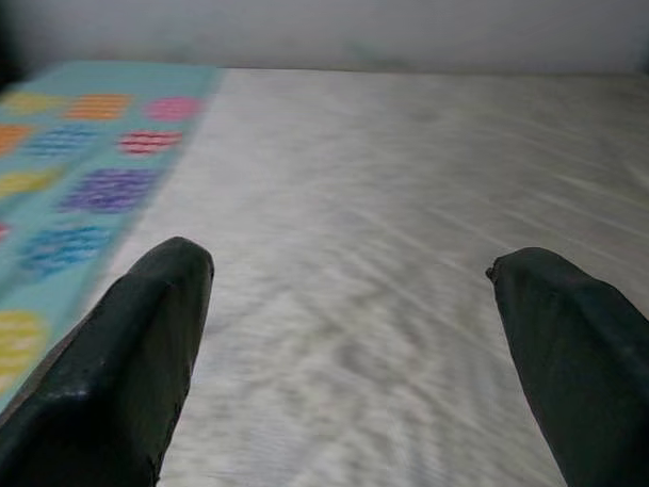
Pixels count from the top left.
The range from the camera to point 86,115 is 990 millimetres.
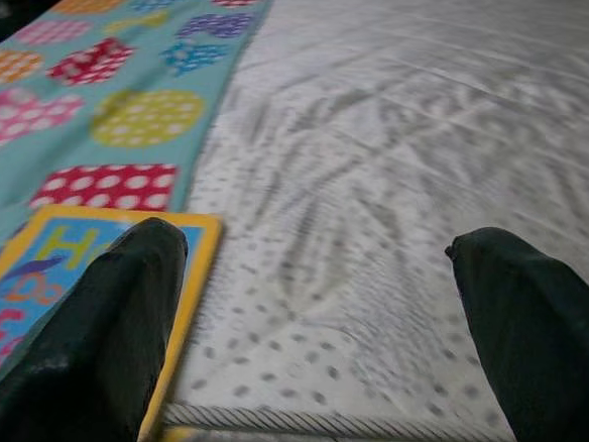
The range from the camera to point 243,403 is 244 millimetres.
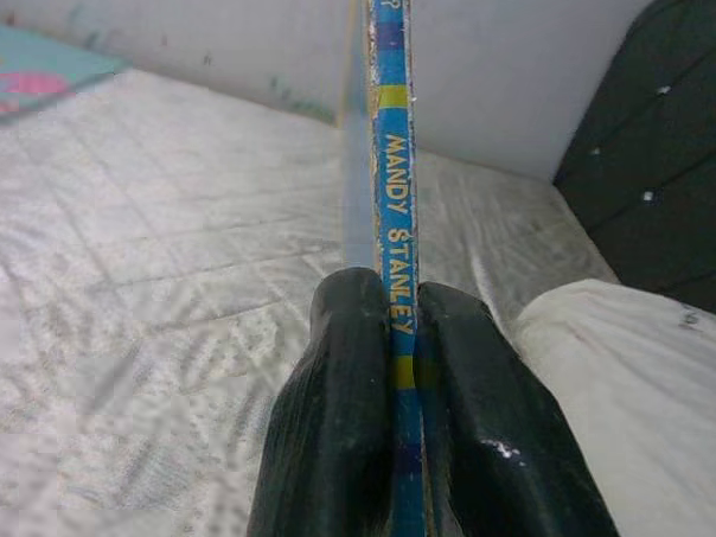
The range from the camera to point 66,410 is 482 millimetres.
